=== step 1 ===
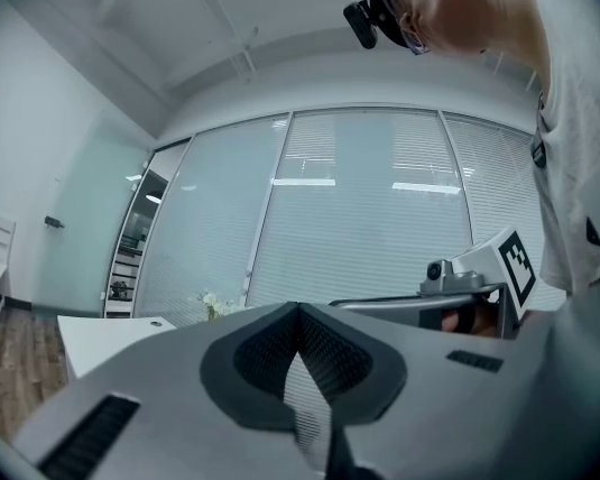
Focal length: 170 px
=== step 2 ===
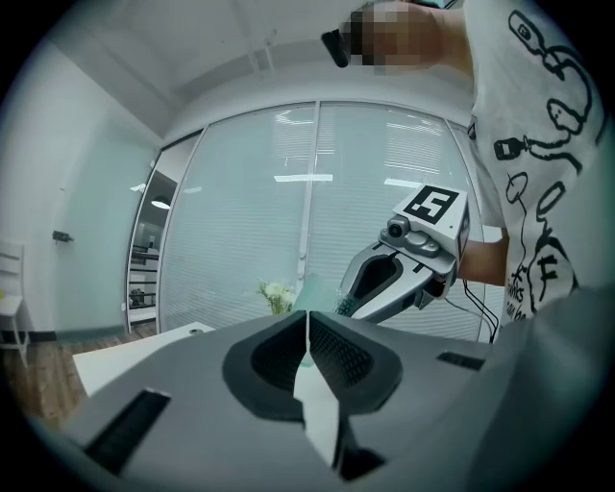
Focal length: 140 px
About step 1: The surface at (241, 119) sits 123.2 centimeters from the camera.
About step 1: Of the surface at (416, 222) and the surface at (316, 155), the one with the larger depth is the surface at (316, 155).
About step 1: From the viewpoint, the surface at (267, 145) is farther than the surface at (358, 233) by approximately 30.1 centimeters.
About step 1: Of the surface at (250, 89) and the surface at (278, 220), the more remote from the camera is the surface at (250, 89).
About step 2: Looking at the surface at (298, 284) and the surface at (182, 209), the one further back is the surface at (182, 209).
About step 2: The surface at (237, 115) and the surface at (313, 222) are 129.6 centimeters apart.
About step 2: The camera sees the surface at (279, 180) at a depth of 78.8 centimeters.
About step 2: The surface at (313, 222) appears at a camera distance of 71.6 centimeters.
